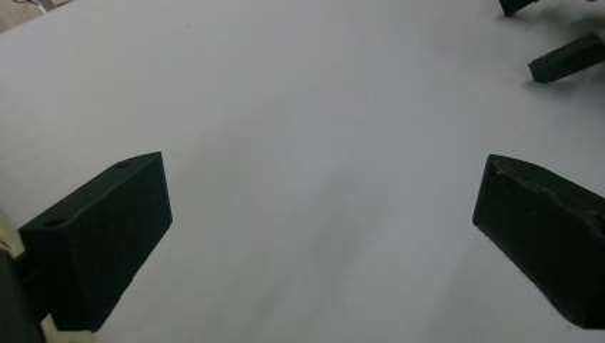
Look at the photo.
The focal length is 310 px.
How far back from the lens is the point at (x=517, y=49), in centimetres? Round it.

27 centimetres.

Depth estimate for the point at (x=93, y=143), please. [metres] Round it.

The point at (x=93, y=143) sits about 0.23 metres away.

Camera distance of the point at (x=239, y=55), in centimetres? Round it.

It's roughly 27 centimetres from the lens.

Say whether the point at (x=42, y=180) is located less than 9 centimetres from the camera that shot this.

No

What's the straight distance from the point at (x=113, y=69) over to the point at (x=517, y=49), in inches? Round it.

Straight line: 14 inches.

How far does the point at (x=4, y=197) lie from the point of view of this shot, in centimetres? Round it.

Estimated at 20 centimetres.

